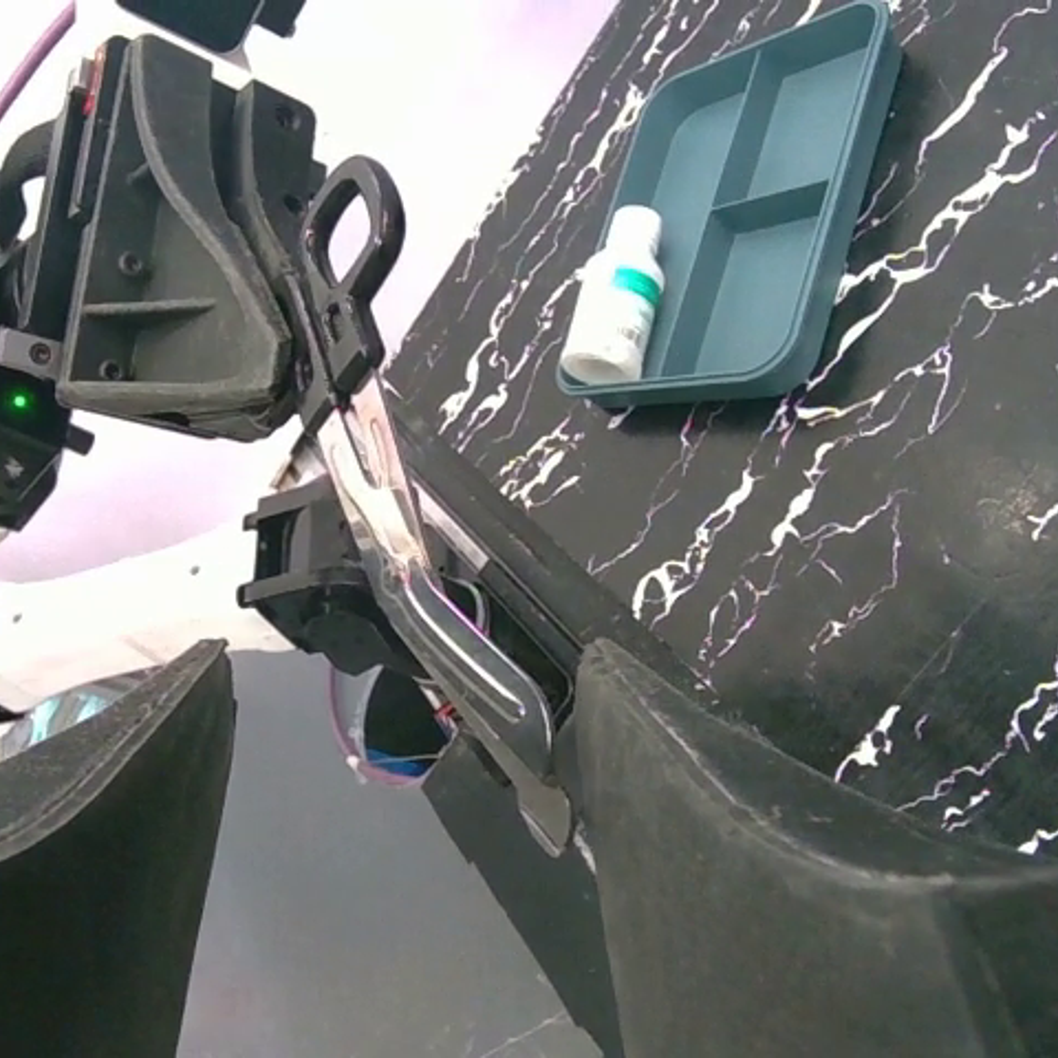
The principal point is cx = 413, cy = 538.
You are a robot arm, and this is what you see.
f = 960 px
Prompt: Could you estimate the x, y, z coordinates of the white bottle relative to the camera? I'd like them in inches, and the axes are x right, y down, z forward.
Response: (4.5, -5.6, 20.8)

